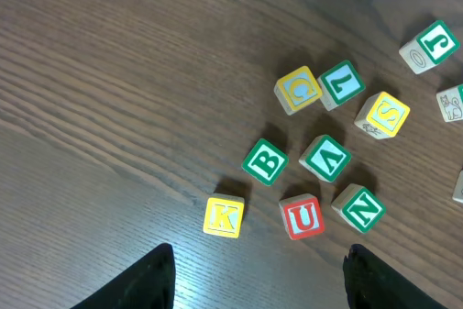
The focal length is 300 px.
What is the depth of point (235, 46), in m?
0.278
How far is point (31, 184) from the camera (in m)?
0.268
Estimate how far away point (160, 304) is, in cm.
8.5
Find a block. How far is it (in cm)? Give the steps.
Position in the image: (434, 45)
Edges: (419, 35), (440, 62)
Apparent span = √((440 - 419)² + (62 - 35)²) = 34 px
Physical span ≈ 3.0 cm
Distance from the camera = focal length × physical span / apparent span = 300 × 3.0 / 34 = 26.5 cm
